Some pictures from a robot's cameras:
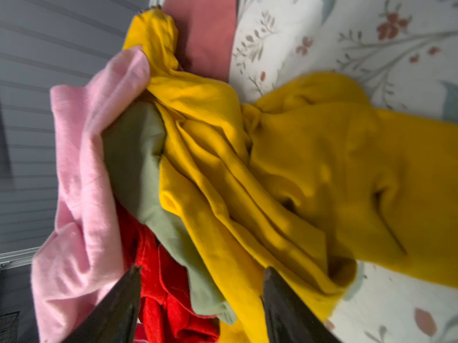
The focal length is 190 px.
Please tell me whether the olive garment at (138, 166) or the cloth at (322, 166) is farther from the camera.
Farther: the olive garment
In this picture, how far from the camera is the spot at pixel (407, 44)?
11.7 cm or so.
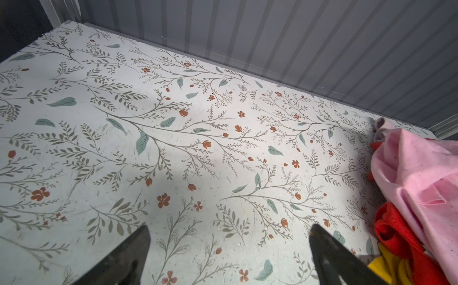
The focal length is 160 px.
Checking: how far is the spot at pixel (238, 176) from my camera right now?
The depth is 25.8 cm.
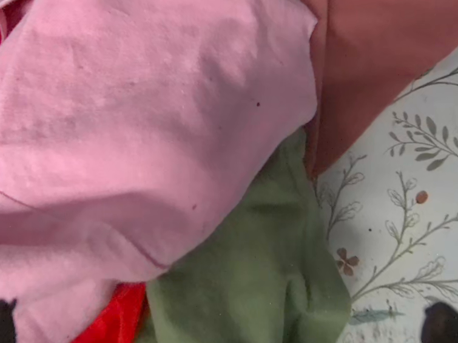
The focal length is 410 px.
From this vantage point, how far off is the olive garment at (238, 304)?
It's about 19.1 cm away.
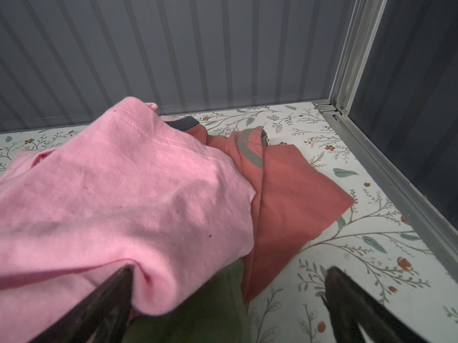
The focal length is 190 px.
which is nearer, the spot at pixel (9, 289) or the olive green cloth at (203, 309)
Pretty sure it's the spot at pixel (9, 289).
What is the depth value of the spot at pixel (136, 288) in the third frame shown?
I'd estimate 18.7 cm.
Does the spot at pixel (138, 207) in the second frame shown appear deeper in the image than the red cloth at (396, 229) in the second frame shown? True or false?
false
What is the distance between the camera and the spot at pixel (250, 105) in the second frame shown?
Maybe 36.3 cm.
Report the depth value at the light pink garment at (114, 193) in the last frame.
12.7 cm.
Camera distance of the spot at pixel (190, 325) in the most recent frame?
I'd say 11.0 cm.
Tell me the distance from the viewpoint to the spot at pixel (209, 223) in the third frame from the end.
The camera is 20.8 cm from the spot at pixel (209, 223) in the third frame from the end.
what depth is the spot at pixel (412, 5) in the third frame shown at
Approximately 25.2 cm.
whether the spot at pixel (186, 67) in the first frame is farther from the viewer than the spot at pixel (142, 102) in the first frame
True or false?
true
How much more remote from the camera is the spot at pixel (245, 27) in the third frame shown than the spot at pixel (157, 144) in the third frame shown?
About 4.1 cm.
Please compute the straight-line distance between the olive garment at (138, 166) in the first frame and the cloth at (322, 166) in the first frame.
My estimate is 13.9 cm.
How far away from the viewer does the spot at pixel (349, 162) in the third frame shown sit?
Depth: 26.8 cm.
